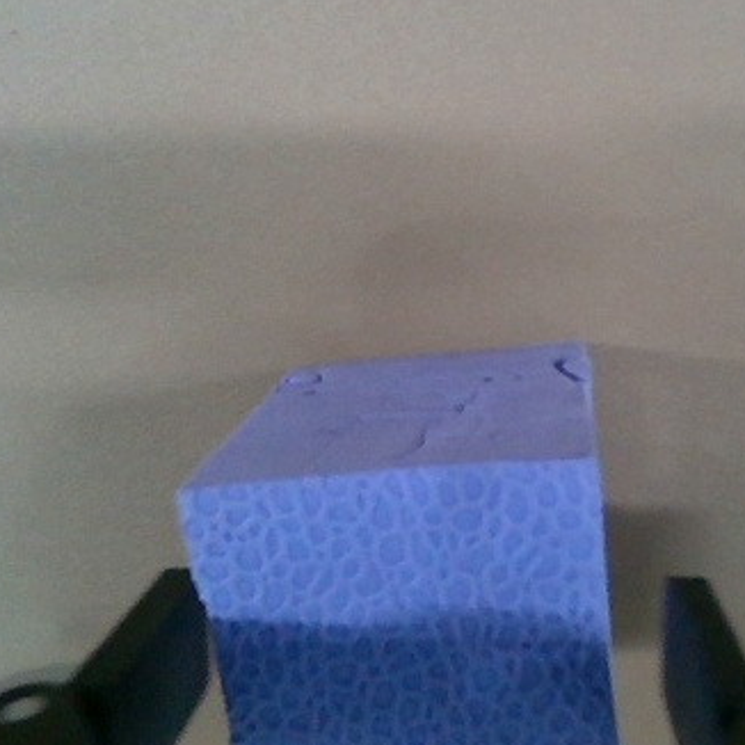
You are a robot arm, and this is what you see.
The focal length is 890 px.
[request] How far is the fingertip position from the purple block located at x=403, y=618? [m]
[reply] 0.05
